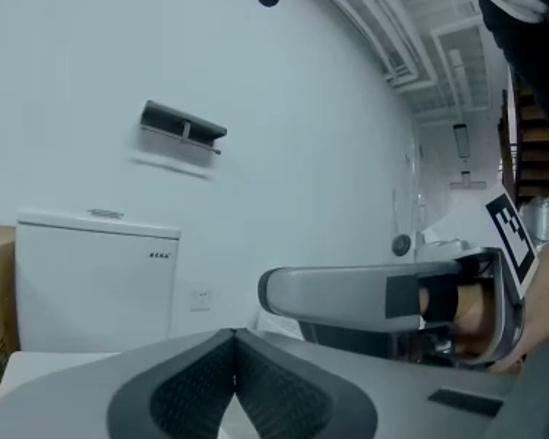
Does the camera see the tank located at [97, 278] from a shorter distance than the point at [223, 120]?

Yes.

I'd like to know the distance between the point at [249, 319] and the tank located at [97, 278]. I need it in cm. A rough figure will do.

The distance is about 73 centimetres.

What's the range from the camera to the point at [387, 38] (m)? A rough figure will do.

The camera is 1.74 metres from the point at [387, 38].

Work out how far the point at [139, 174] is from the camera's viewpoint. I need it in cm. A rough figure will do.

Around 61 centimetres.

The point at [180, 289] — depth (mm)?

724 millimetres, roughly.

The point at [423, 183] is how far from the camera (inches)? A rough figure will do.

It's roughly 113 inches from the lens.

